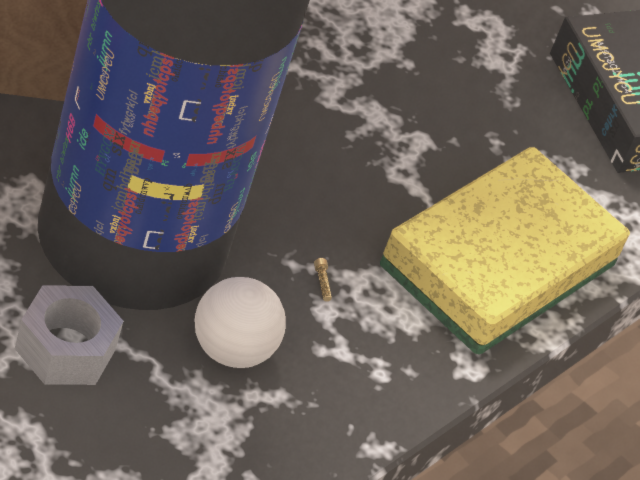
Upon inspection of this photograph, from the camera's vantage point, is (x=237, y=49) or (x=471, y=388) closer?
(x=237, y=49)

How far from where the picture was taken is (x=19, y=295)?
1.09m

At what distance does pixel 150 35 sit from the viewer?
0.98 metres

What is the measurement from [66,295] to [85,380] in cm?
3.8

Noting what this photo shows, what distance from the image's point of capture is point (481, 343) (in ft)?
3.69

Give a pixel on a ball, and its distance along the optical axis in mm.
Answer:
[240, 322], 1064 mm

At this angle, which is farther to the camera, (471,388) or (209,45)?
(471,388)

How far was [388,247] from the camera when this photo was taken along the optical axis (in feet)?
3.75

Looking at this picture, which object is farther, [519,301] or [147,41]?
[519,301]

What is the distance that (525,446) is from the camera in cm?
202.2

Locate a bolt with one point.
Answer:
(323, 277)

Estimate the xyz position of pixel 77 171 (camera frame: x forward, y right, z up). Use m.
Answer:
(1.059, -0.104, 0.029)

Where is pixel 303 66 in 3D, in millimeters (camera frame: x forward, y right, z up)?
(1231, -8, 86)

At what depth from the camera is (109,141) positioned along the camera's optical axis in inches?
40.69

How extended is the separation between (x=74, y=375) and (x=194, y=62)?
157 mm

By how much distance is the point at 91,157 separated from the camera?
1.05 m

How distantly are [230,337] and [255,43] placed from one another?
0.14m

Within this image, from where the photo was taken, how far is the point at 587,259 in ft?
3.79

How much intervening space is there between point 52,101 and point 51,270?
0.10m
